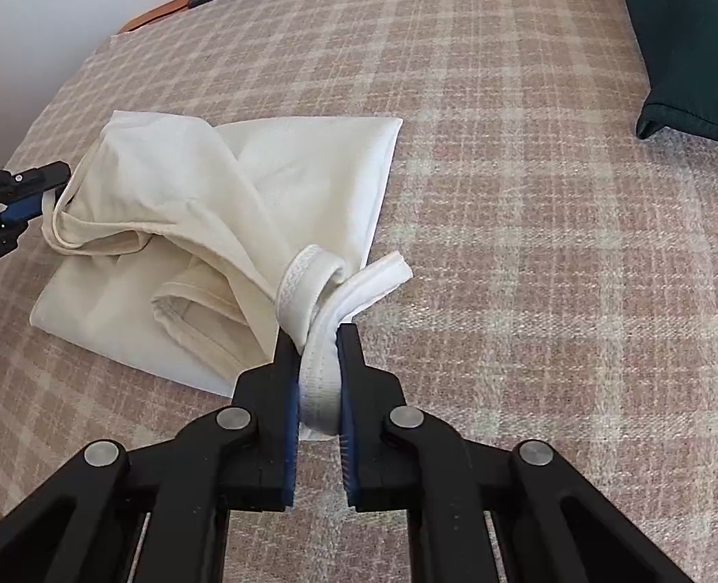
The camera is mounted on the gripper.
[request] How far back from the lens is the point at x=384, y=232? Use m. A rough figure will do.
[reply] 0.19
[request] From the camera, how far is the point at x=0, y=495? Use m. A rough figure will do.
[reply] 0.17
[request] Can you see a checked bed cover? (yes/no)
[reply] yes
